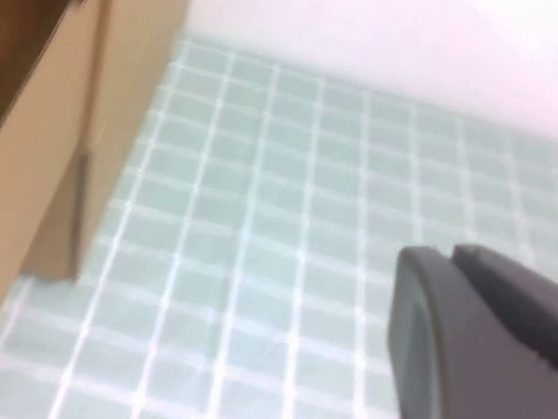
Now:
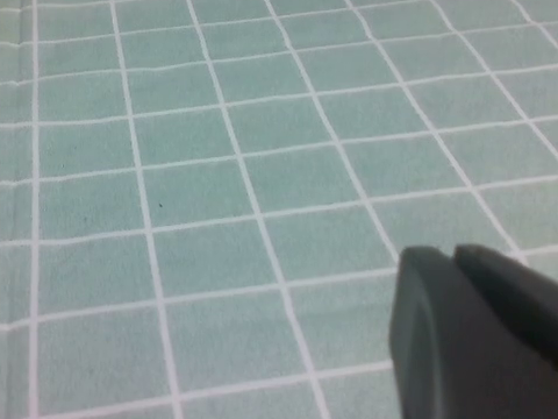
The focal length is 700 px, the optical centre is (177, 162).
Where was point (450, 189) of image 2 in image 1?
out of view
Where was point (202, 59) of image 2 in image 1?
out of view
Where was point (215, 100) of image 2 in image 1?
out of view
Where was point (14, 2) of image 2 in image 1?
[210, 309]
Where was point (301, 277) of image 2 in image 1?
out of view
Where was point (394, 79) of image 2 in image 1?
out of view
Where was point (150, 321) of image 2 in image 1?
out of view
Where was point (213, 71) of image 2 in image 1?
out of view
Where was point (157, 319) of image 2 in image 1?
out of view
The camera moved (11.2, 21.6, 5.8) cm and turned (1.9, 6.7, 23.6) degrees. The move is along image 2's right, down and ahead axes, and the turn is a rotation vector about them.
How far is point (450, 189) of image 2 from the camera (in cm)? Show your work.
Same point in image 1: out of view, so can't triangulate
Depth ≈ 31.1 cm
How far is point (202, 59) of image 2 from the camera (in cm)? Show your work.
Same point in image 1: out of view, so can't triangulate
Depth ≈ 39.0 cm
